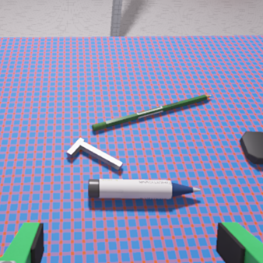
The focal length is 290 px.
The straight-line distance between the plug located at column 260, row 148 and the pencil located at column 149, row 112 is 11 cm.
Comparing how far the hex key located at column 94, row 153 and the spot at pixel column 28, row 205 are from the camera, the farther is the hex key located at column 94, row 153.
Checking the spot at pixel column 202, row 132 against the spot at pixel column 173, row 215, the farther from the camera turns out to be the spot at pixel column 202, row 132.
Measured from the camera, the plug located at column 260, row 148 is 30 cm away.
